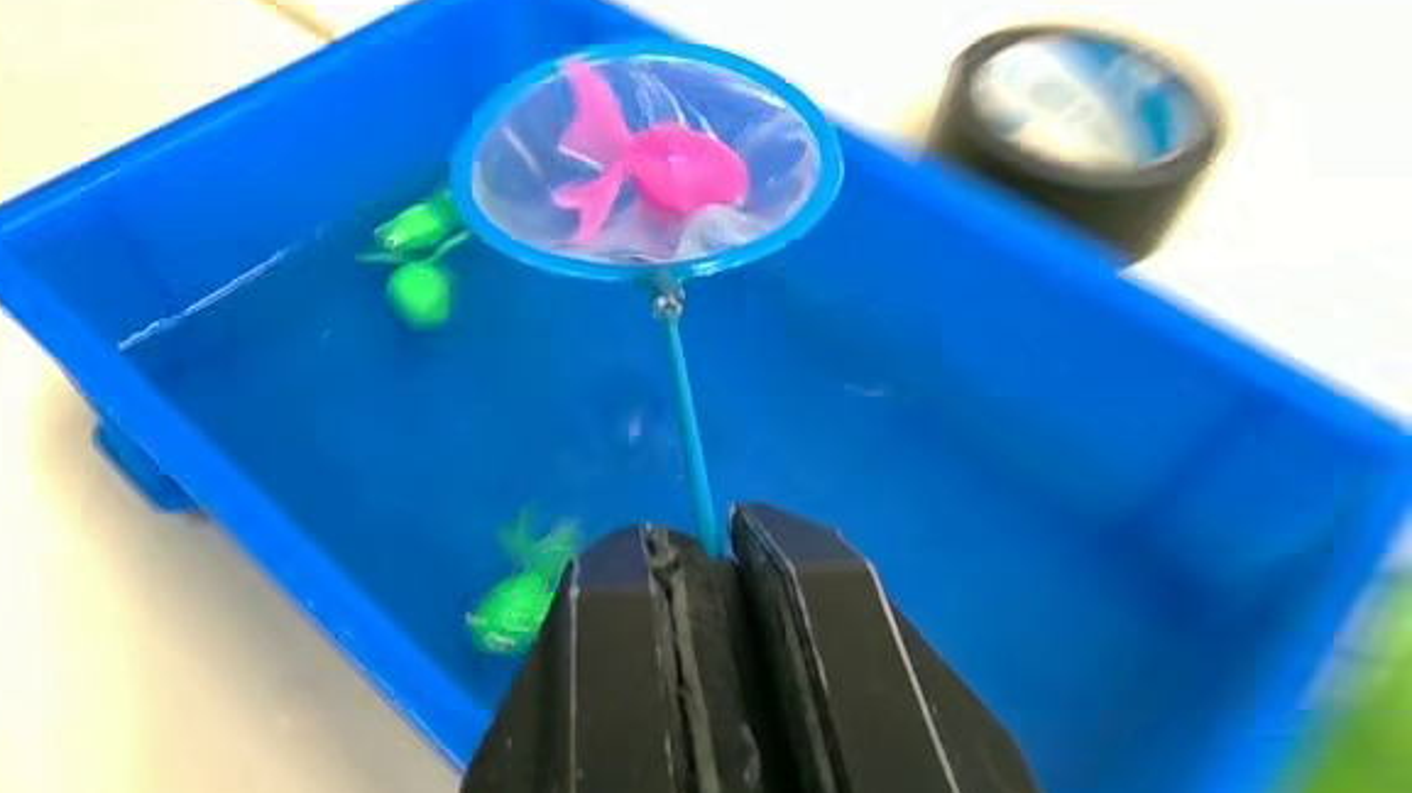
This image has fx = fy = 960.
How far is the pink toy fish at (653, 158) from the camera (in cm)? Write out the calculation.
Actual span ≈ 3.7 cm
Edge pixels: (565, 150), (745, 167)
Apparent span = √((745 - 565)² + (167 - 150)²) = 181 px
Distance from the camera = focal length · actual span / apparent span = 960 · 3.7 / 181 = 19.6 cm
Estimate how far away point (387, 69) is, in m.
0.313
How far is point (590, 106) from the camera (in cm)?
20.0
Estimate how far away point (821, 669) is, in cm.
6.3
